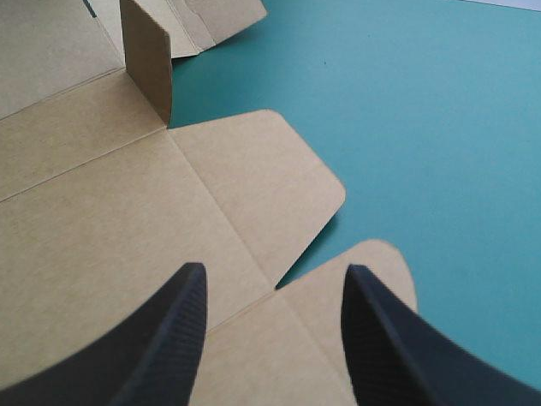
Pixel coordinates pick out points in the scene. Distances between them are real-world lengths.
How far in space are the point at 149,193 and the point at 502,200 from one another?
0.309m

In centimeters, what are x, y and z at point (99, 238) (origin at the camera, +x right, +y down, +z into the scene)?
(-13.3, 2.8, 33.4)

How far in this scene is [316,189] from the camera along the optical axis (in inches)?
14.59

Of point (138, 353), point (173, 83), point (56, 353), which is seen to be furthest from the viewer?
point (173, 83)

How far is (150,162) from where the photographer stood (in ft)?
1.261

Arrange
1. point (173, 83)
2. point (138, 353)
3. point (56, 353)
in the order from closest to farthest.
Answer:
1. point (138, 353)
2. point (56, 353)
3. point (173, 83)

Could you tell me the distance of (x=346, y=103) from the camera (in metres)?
0.456

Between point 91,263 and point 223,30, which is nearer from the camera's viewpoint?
point 91,263

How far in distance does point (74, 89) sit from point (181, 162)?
0.161 meters

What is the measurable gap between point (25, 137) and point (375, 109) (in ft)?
1.146

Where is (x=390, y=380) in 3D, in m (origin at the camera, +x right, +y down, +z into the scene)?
(0.023, 0.034, 0.083)

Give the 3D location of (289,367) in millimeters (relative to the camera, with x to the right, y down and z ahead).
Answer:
(13, 107, 283)

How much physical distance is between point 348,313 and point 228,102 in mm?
370

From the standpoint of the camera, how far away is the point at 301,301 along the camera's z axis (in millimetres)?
311

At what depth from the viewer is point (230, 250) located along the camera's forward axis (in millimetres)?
331

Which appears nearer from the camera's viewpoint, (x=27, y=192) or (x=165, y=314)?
(x=165, y=314)

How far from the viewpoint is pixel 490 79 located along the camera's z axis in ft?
1.603

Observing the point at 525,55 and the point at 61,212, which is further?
the point at 525,55

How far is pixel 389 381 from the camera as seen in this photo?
0.083 meters

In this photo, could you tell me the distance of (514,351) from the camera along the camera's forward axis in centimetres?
29.5

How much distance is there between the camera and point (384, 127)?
433 millimetres

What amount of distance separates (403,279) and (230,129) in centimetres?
21.2

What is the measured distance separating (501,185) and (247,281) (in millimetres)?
249
